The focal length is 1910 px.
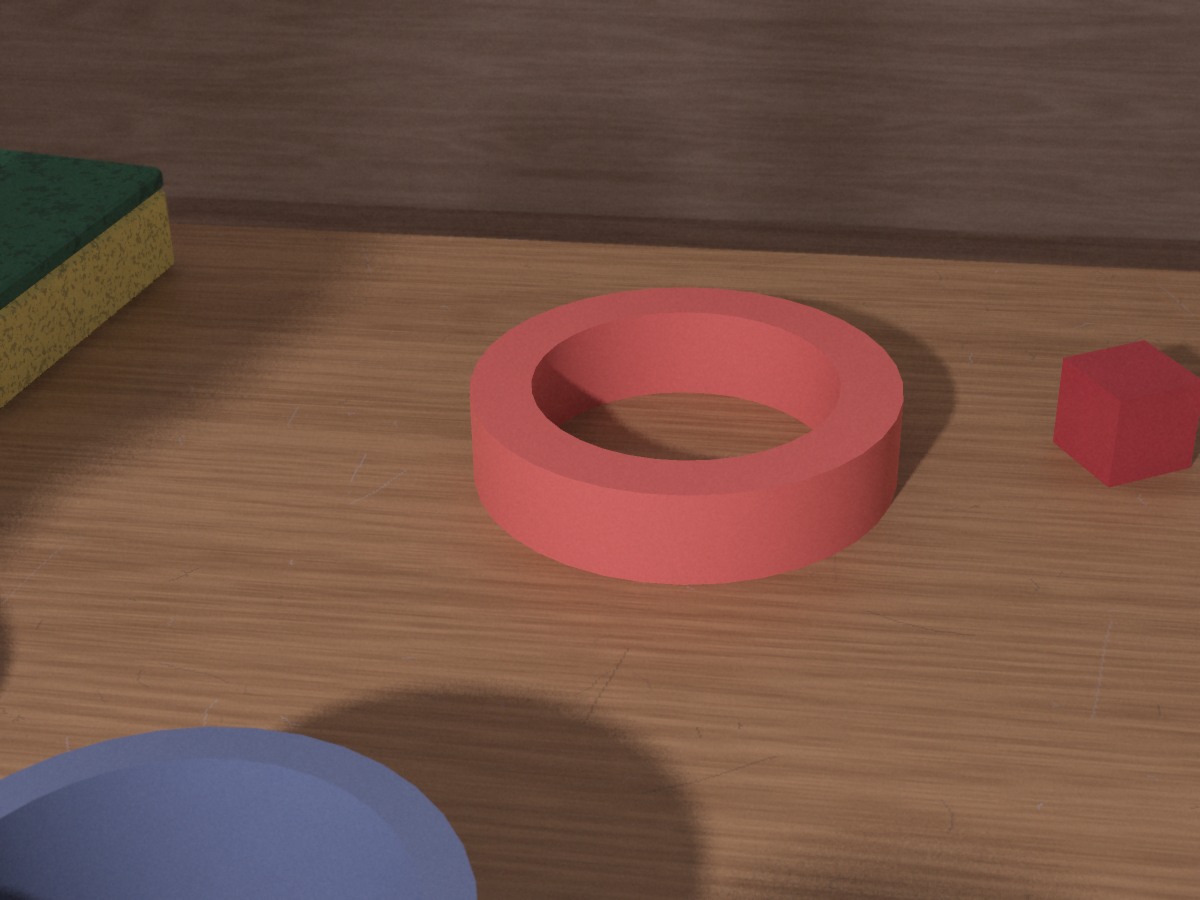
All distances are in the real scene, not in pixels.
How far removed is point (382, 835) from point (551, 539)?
0.502 ft

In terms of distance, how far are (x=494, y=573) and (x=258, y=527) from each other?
0.061 meters

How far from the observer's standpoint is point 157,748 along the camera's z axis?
0.310m

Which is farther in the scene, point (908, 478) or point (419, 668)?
point (908, 478)

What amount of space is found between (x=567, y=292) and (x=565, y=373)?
79mm

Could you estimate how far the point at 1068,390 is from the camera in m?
0.477

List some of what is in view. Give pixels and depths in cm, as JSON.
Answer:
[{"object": "block", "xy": [1127, 413], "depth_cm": 45.9}]

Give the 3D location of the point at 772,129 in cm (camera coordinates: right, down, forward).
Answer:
(25.3, -47.1, 280.0)

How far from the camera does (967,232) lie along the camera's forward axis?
2.833 metres

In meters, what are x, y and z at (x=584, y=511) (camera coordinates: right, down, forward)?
(-0.004, 0.014, 0.433)

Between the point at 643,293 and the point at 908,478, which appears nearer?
the point at 908,478

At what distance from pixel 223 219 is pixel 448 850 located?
8.905 feet

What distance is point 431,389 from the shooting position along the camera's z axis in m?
0.517

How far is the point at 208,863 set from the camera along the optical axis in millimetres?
318

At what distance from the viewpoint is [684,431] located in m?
0.496

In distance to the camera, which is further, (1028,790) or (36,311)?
(36,311)

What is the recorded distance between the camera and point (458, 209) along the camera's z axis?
9.623 feet

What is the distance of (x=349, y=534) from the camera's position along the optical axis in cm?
45.5
